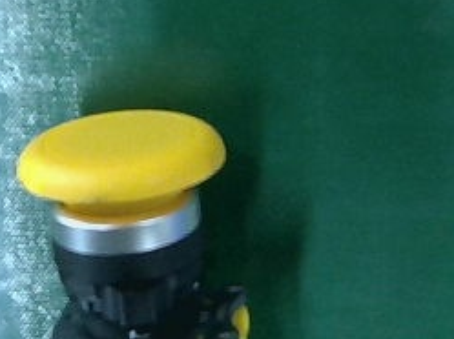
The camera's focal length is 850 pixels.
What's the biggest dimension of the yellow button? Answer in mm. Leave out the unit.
40
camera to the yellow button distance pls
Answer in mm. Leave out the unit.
156
